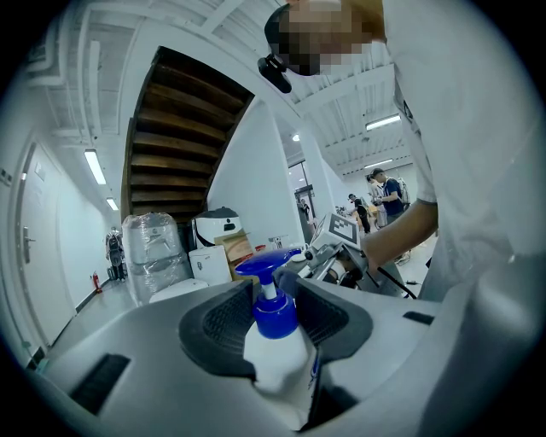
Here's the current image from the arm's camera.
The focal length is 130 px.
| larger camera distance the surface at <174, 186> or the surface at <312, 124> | the surface at <312, 124> |
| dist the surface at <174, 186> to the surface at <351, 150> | 441cm |
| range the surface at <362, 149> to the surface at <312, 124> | 227cm |
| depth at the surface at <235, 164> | 174cm |
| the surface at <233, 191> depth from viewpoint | 180cm |
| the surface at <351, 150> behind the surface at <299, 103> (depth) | 162cm |
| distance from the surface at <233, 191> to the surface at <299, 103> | 172cm |
